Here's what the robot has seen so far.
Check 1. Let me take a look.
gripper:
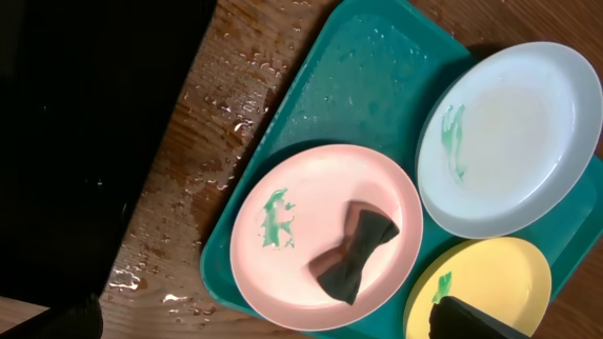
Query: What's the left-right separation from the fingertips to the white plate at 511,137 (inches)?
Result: right: 9.6in
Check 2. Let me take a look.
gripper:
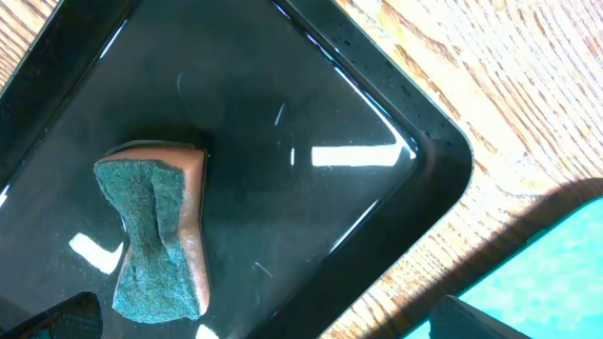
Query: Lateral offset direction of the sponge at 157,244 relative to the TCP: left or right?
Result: left
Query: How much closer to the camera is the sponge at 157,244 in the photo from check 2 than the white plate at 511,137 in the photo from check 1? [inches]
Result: 6.4in
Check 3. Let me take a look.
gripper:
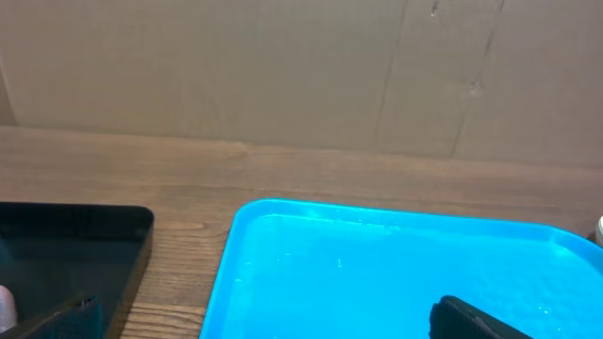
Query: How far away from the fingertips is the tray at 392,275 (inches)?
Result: 11.2in
